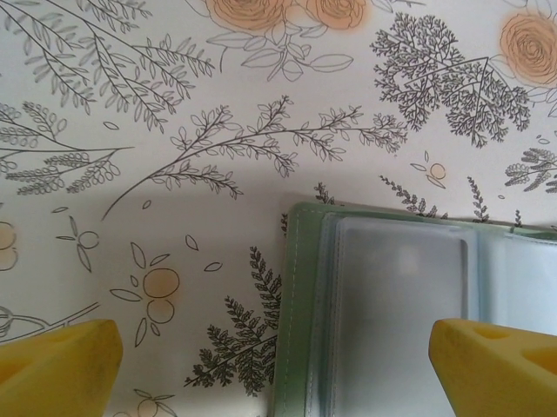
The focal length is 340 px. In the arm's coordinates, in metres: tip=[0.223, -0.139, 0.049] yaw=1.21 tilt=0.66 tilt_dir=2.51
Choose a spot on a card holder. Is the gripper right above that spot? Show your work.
Card holder: pixel (383, 313)
Going straight down, the gripper lands at: (267, 316)
Offset right in the image ≈ 0.044 m
Offset up in the image ≈ 0.000 m
Image right, in the arm's axes = (cos(yaw), sin(yaw)) = (cos(1.21), sin(1.21)) = (0.353, 0.936)
Image up, in the arm's axes = (-sin(yaw), cos(yaw)) = (-0.936, 0.353)
Move = offset right × image right + offset up × image up = 0.044 × (0.353, 0.936) + 0.000 × (-0.936, 0.353) = (0.016, 0.041) m
New position = tip + move = (0.223, -0.139) + (0.016, 0.041) = (0.239, -0.098) m
Distance to move = √(0.016² + 0.041²) = 0.044 m
Lined up (within 0.02 m)? 0.044 ≥ 0.02, so no
